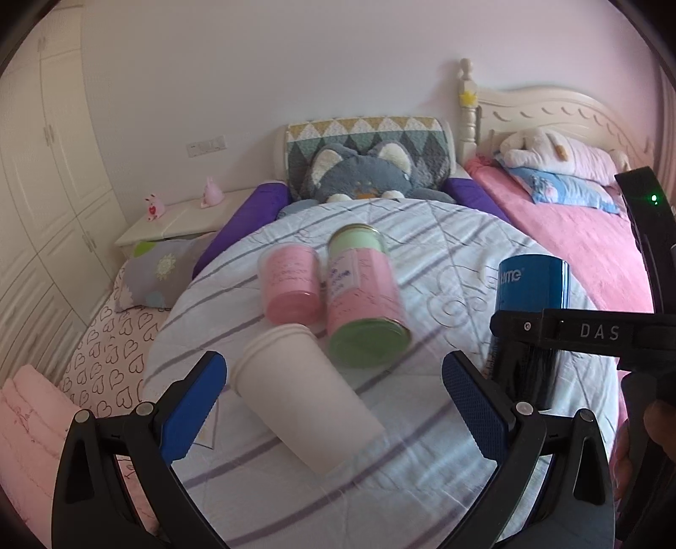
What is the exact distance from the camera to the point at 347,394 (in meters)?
0.148

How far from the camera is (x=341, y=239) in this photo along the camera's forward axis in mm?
257

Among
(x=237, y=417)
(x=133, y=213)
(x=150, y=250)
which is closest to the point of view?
(x=237, y=417)

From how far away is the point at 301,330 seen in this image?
174 mm

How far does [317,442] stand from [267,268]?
168mm

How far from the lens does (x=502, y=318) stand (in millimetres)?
142

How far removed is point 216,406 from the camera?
0.184 metres

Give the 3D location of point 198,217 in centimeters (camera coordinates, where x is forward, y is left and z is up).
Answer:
(111.0, 67.2, 27.6)

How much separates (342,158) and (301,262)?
0.744 metres

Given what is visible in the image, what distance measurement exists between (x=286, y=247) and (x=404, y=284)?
0.133m

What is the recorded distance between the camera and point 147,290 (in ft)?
2.902

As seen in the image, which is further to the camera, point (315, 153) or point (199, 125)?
point (199, 125)

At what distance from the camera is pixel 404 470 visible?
5.44 inches

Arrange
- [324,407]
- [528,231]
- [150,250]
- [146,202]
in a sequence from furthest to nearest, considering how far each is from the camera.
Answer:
[146,202] > [150,250] > [528,231] > [324,407]

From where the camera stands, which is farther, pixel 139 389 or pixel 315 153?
pixel 315 153

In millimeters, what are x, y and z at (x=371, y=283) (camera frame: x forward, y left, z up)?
(199, -26, -7)

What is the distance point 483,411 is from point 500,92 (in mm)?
1323

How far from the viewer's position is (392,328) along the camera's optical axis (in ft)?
0.589

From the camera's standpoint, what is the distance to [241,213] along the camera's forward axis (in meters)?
0.795

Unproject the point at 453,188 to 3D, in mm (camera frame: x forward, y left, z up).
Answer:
(826, -411, 305)

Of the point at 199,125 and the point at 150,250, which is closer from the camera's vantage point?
the point at 150,250

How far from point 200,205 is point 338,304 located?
4.328ft

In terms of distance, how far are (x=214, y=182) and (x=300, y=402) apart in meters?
1.310
